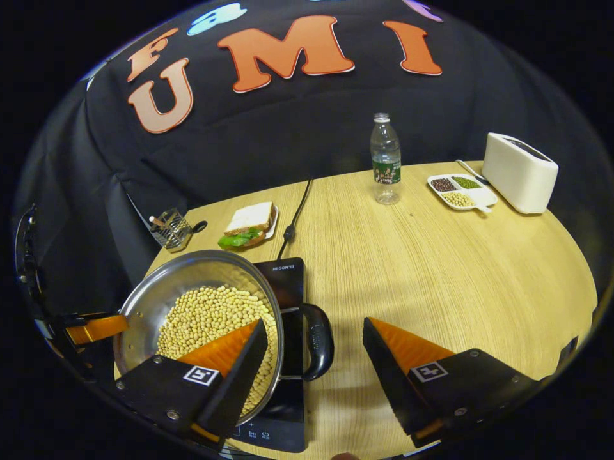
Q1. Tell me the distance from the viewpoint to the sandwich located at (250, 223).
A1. It's 39.4 centimetres away.

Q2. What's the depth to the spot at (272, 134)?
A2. It's about 53.0 centimetres away.

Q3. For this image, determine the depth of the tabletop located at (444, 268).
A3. Around 25.7 centimetres.

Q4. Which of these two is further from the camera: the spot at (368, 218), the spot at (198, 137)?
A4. The spot at (198, 137) is farther.

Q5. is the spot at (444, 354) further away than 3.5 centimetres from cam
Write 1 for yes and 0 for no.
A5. 1

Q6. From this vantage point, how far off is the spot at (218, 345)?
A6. It's roughly 10.2 centimetres from the lens.

